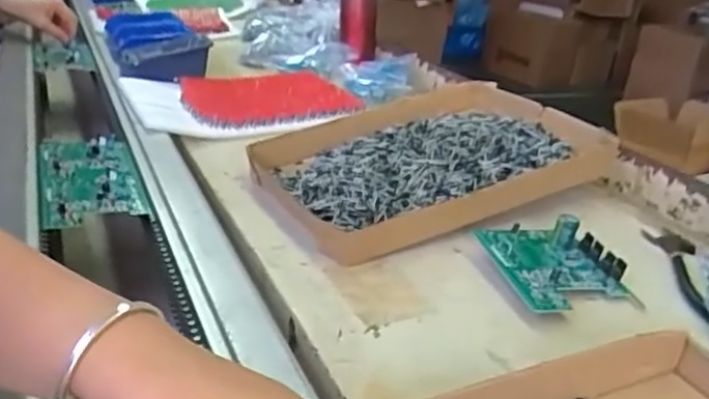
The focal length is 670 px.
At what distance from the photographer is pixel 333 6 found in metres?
1.289

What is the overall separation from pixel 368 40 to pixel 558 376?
0.980 metres

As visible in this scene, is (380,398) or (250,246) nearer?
(380,398)

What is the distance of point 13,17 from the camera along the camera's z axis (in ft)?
4.398

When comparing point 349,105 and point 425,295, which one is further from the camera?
point 349,105

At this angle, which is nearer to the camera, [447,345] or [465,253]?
[447,345]

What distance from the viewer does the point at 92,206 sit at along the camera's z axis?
0.637 m

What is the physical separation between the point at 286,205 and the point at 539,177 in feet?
0.800

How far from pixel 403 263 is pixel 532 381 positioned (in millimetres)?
209

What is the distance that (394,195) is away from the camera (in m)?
0.646

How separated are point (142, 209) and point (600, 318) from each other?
422mm

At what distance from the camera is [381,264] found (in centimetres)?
57.5

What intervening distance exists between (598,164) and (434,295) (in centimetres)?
24.5

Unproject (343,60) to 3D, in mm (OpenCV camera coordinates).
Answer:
(-20, -245, 1189)

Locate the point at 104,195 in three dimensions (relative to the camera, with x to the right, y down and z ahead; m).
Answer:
(-0.252, -0.004, 0.664)

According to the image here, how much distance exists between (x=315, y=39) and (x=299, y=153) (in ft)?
2.151

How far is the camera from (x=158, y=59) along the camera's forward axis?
1161 millimetres

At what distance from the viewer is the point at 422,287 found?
0.546 meters

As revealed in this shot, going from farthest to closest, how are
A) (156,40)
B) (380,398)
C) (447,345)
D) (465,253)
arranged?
(156,40), (465,253), (447,345), (380,398)

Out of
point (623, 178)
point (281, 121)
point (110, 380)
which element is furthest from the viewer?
point (281, 121)

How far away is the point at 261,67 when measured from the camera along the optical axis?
1.275m

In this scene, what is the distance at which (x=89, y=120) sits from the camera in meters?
1.385

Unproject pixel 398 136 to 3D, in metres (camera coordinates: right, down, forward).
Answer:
(0.049, -0.070, 0.753)
